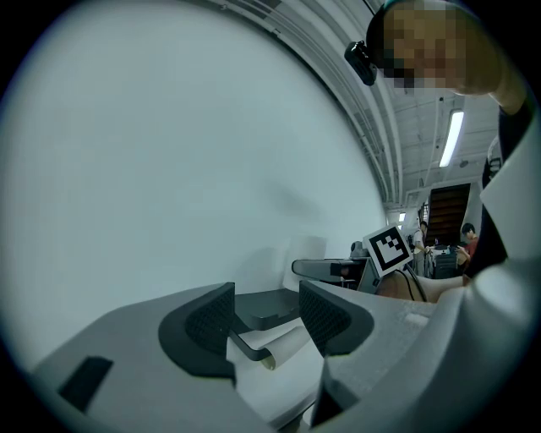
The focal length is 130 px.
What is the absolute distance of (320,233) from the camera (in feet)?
1.36

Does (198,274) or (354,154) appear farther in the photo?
(354,154)

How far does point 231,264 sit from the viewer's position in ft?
0.69

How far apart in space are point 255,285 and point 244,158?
0.865 ft

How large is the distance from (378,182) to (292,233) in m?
3.24

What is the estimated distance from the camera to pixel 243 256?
0.751 feet

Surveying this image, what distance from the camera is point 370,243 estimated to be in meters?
0.15

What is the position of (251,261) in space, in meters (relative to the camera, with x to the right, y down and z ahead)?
(-0.037, 0.089, 0.239)

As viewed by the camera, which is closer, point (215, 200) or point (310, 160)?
point (215, 200)

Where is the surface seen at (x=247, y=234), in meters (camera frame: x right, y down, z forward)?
(-0.045, 0.036, 0.240)

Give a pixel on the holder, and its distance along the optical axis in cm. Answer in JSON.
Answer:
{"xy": [266, 307], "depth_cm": 16.6}

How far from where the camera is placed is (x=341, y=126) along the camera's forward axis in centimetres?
91.1

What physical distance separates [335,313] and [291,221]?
0.870ft

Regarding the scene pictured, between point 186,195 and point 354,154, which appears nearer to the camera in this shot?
point 186,195

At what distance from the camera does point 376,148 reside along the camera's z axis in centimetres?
143.4

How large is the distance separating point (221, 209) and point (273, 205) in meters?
0.12

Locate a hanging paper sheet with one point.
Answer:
(282, 347)

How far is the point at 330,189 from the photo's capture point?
20.00 inches

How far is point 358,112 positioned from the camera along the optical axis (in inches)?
40.35
